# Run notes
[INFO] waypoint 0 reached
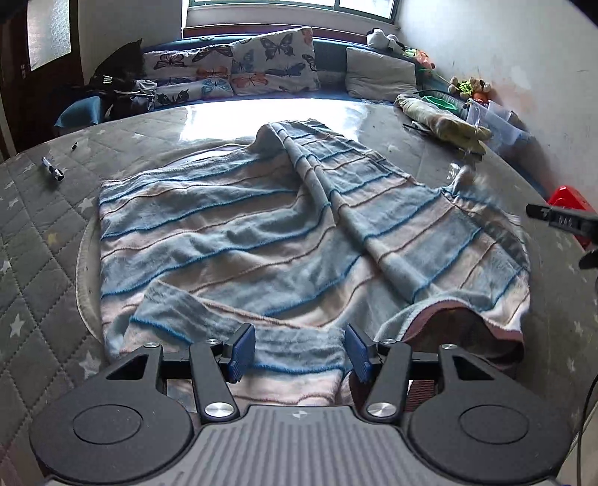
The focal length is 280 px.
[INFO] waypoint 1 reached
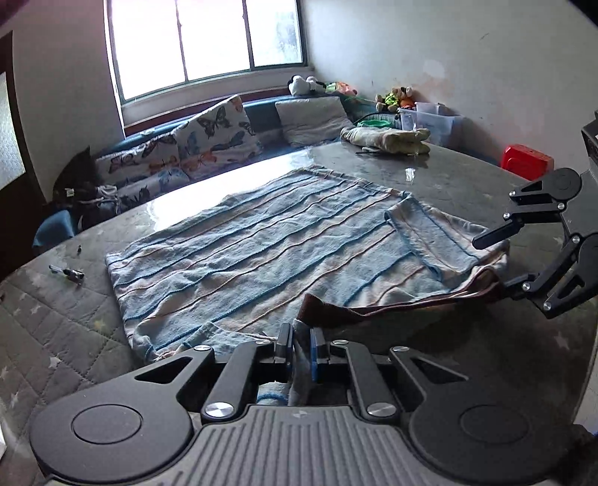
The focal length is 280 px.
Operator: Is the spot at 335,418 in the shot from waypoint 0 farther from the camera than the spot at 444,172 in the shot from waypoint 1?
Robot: No.
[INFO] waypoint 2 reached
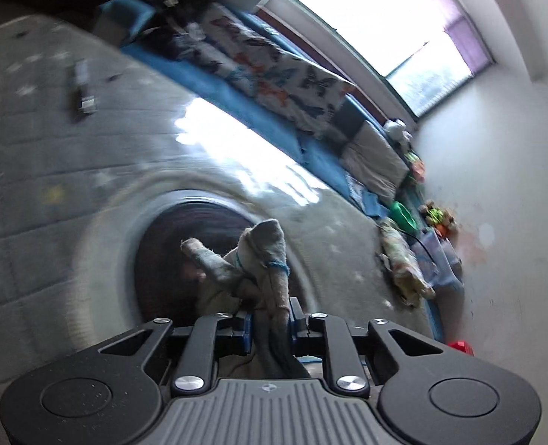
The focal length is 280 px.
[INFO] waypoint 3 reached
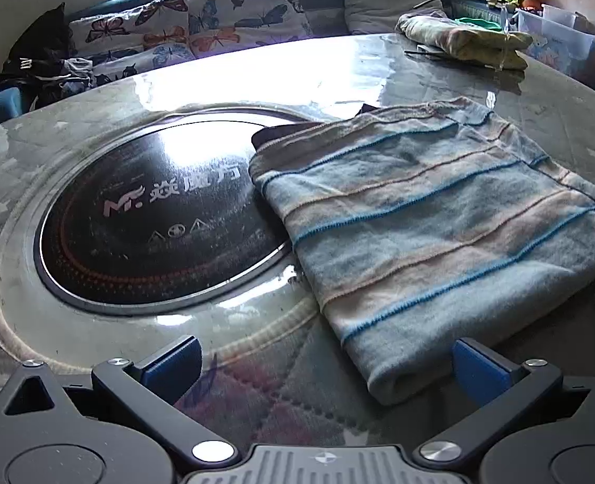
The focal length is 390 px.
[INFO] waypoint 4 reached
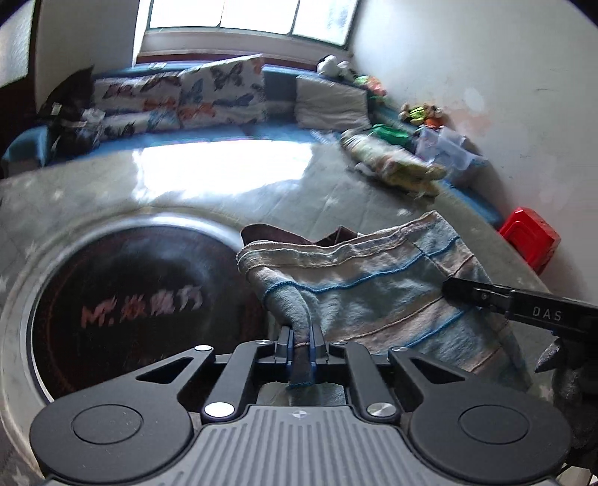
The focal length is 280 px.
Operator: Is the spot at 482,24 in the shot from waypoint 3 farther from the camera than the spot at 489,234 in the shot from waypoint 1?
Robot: Yes.
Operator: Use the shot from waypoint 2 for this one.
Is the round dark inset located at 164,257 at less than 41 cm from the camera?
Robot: Yes.
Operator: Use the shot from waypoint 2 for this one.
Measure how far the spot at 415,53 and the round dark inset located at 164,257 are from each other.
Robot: About 319.3 cm.
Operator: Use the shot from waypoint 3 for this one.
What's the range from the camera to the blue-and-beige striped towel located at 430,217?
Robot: About 21.8 cm.
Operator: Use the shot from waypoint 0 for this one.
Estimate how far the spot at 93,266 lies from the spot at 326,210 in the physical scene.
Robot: About 22.6 cm.
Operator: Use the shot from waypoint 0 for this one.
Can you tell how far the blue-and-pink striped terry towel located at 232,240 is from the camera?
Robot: About 24.1 cm.
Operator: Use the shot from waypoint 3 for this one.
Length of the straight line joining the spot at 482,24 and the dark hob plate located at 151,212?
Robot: About 209.6 cm.
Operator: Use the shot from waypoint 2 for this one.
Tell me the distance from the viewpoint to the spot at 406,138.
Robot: About 219.8 cm.
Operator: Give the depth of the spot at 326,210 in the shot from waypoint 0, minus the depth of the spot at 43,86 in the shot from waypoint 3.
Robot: -97.2 cm.
